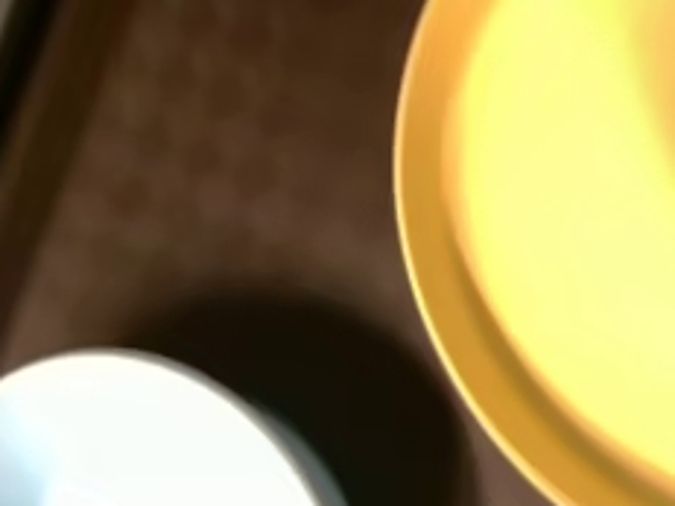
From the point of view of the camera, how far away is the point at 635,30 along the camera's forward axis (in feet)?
0.735

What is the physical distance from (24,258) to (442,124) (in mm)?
130

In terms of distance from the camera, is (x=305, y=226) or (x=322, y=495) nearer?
(x=322, y=495)

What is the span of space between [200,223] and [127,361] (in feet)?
0.175

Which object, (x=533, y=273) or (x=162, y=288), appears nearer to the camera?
(x=533, y=273)

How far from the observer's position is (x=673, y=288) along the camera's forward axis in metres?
0.218

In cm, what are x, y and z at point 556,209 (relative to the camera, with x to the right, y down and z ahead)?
(5.2, -1.0, 22.7)

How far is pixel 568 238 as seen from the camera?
0.226m

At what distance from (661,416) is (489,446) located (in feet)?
0.131

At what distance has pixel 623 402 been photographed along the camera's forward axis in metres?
0.219

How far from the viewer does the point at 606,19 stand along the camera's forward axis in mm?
226

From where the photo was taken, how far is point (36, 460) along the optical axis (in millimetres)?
250

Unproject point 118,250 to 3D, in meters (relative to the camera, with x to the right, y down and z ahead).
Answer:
(-0.062, -0.001, 0.266)

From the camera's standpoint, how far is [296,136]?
0.823 ft

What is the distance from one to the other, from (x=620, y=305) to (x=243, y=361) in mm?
96

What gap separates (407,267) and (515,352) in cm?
3.4

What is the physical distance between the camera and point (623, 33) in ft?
0.738

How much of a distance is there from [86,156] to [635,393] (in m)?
0.162

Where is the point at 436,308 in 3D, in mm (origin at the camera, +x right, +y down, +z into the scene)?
(23, 13, 219)

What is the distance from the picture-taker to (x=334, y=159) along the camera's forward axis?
0.810 feet

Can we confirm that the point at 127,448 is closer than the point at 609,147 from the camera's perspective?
No
